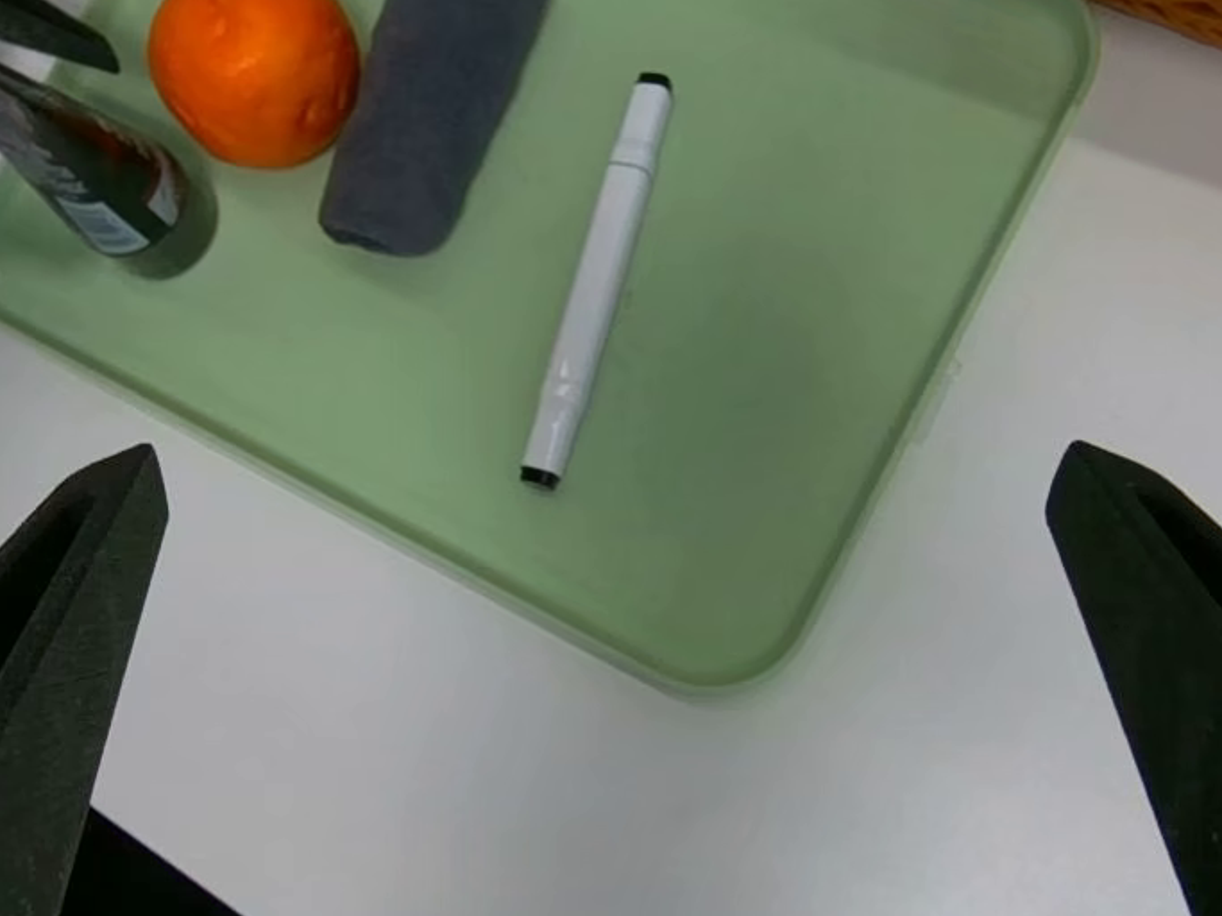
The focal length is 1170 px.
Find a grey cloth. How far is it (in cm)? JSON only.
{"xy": [458, 25], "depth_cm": 39.7}
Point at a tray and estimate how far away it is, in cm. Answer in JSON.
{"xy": [879, 56], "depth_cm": 40.1}
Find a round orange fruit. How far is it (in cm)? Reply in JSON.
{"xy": [251, 29], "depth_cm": 39.1}
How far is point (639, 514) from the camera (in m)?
0.395
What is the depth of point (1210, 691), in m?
0.089
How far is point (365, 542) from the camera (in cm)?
42.4
